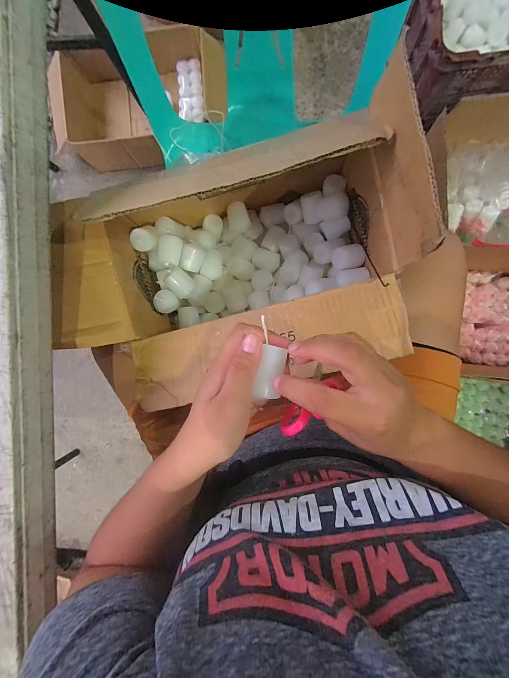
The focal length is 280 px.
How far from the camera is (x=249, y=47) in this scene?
1.547 ft

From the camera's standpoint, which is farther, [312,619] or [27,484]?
[27,484]

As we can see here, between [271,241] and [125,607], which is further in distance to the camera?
[271,241]

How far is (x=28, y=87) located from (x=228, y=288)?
325 millimetres

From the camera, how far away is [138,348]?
38.3 centimetres

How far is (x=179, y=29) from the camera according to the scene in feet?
2.801

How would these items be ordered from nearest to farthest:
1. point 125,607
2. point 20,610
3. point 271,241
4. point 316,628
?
point 316,628, point 125,607, point 20,610, point 271,241

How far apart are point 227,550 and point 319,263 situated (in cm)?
41.0

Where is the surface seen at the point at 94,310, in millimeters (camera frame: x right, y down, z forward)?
(-203, -37, 357)

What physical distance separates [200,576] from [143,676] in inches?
2.29

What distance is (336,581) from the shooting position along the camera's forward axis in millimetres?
188

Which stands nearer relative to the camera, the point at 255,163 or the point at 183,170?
the point at 255,163

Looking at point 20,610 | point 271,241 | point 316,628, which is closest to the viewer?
point 316,628

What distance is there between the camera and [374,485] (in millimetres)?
242

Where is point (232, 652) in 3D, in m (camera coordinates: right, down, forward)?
(-0.012, 0.176, 0.158)

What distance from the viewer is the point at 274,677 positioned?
0.482ft

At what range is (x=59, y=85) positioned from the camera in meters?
0.889

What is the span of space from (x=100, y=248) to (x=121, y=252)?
1.50 inches

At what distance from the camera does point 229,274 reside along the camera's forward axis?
515 millimetres

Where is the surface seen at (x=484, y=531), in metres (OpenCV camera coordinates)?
(0.158, 0.132, 0.193)

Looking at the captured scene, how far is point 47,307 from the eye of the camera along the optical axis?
29.2 cm

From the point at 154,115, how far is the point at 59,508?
124.0 centimetres

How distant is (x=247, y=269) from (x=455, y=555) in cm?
45.8
